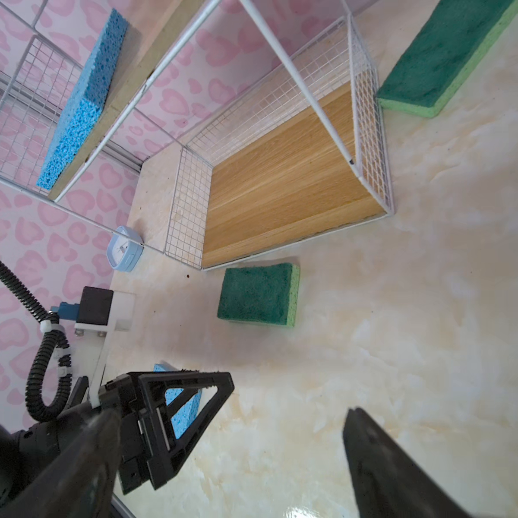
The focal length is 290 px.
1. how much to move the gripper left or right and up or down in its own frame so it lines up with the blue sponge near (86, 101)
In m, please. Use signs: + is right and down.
(-0.110, -0.090)
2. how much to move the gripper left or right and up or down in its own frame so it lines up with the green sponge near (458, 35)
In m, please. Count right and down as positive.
(0.221, -0.145)
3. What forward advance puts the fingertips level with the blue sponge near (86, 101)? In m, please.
0.184
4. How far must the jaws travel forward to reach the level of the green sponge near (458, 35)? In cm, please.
28.4
